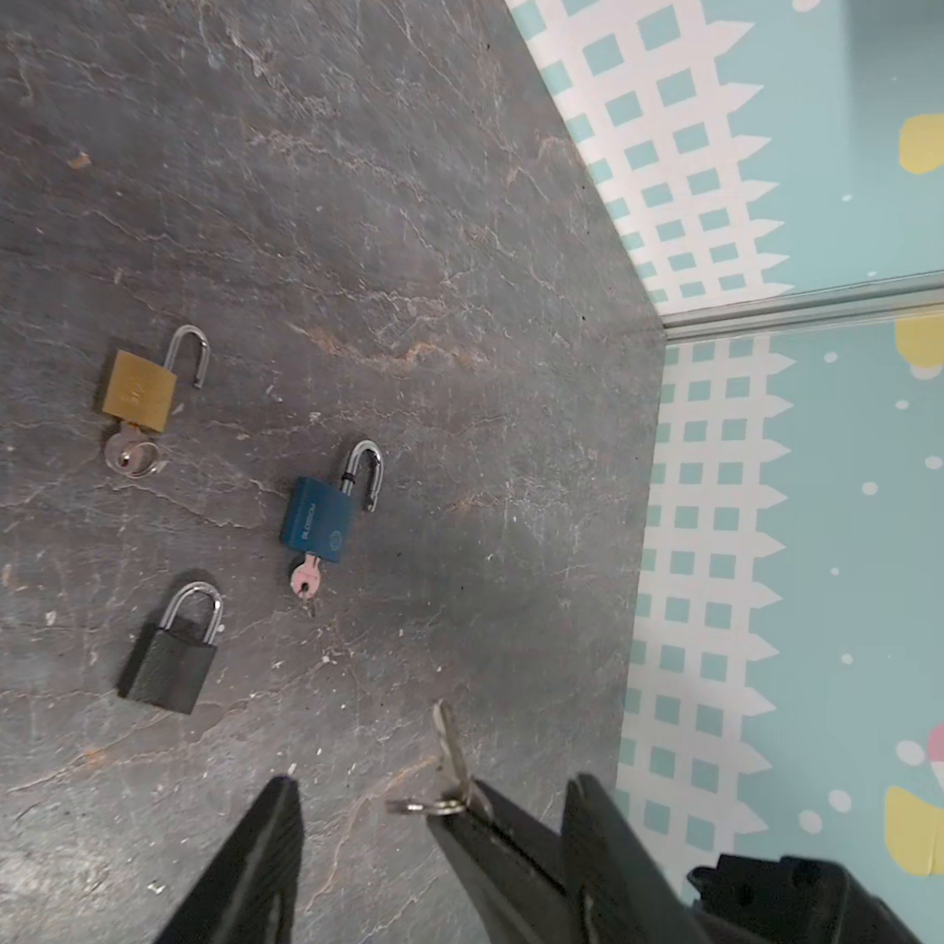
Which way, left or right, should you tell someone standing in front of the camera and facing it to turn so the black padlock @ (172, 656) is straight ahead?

right

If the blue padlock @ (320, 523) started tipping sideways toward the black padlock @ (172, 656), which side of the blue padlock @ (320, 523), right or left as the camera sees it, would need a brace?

left

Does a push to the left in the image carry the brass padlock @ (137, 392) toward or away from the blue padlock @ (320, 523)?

away from

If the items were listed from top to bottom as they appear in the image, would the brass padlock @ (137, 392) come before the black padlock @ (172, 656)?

yes

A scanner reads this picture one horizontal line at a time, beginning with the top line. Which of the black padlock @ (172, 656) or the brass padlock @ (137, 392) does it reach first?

the brass padlock

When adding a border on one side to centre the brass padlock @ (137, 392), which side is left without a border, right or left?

right

